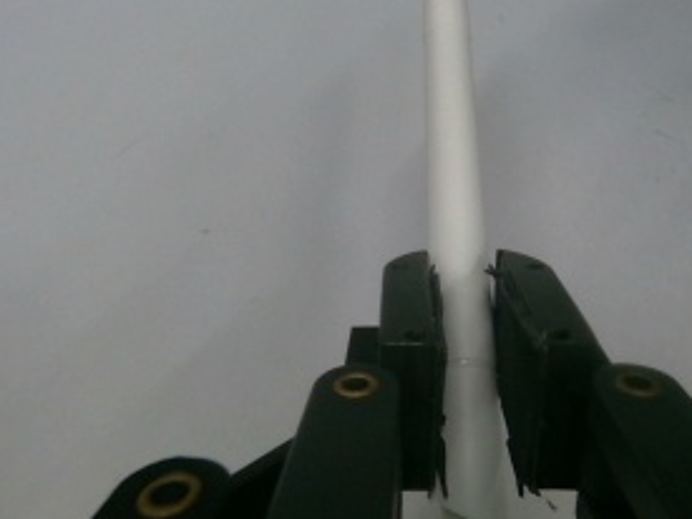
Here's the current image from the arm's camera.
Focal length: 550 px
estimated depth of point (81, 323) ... 17.2cm
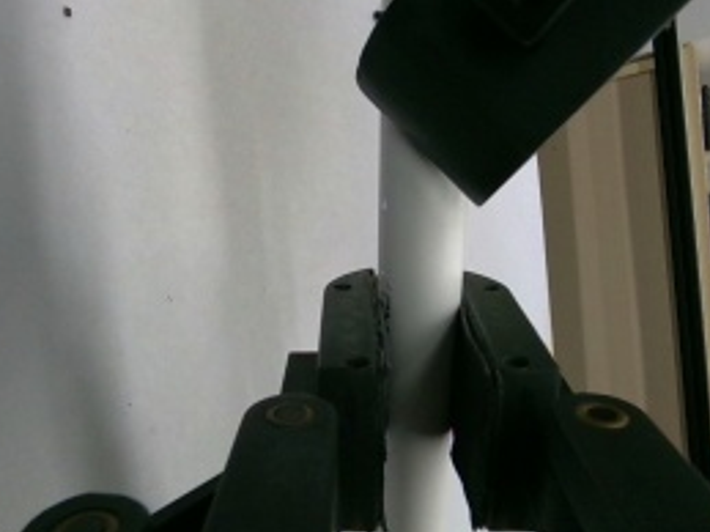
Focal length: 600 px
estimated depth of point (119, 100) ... 13.7cm
